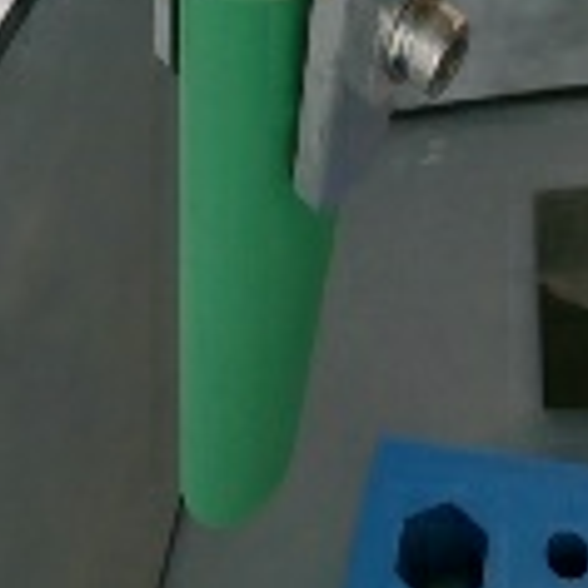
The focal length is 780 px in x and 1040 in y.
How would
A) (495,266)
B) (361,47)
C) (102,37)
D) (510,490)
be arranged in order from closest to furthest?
(361,47)
(510,490)
(495,266)
(102,37)

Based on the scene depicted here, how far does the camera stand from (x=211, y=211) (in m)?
0.14

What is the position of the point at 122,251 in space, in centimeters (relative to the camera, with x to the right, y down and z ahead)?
(-11.6, -2.2, 52.0)

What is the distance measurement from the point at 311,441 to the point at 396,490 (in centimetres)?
10.0

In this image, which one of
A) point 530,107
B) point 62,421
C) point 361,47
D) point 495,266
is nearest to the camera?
point 361,47

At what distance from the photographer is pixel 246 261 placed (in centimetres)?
14.9

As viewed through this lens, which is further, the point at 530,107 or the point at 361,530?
the point at 530,107

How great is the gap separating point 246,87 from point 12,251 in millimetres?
383

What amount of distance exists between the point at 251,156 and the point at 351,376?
1.274ft

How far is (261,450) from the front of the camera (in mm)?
198

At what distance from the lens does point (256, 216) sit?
0.462 ft

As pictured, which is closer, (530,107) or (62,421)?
(62,421)

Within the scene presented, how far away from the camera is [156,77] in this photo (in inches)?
23.71

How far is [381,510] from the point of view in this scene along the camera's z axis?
15.55 inches

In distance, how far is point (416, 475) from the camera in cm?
40.1

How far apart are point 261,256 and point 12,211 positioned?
373 millimetres

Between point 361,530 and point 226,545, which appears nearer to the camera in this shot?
point 361,530

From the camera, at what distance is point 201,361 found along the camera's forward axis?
177 mm

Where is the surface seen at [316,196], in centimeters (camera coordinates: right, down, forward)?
(0.3, -1.2, 12.8)

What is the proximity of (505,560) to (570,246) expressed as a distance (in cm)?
19.7

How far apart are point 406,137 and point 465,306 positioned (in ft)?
0.51

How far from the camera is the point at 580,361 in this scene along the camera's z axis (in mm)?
443

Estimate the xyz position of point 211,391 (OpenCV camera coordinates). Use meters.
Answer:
(-0.019, 0.017, 0.182)
